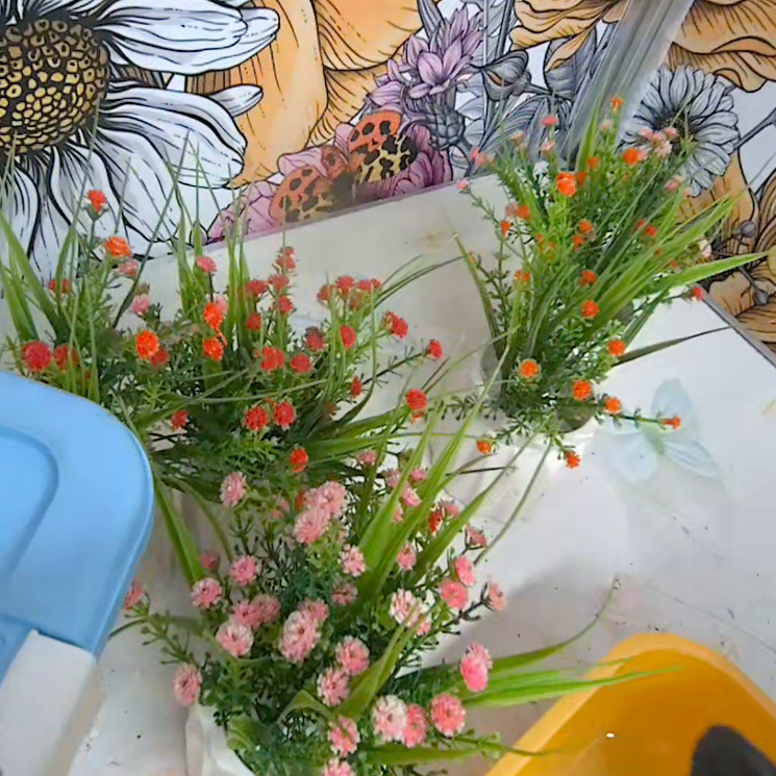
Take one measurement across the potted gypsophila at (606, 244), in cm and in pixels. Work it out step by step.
True size ~ 21.3 cm
Edges: (514, 440), (660, 132)
Size in the image = sqrt((660 - 514)**2 + (440 - 132)**2) = 341 px
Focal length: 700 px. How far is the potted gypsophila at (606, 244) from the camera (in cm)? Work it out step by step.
Depth = focal length * true size / size in the image = 700 * 21.3 / 341 = 43.7 cm
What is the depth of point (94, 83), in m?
0.445
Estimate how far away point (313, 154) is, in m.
0.586
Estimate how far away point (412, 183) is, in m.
0.682
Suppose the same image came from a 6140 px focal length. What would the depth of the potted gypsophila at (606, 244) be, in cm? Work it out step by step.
Depth = focal length * true size / size in the image = 6140 * 21.3 / 341 = 383.5 cm
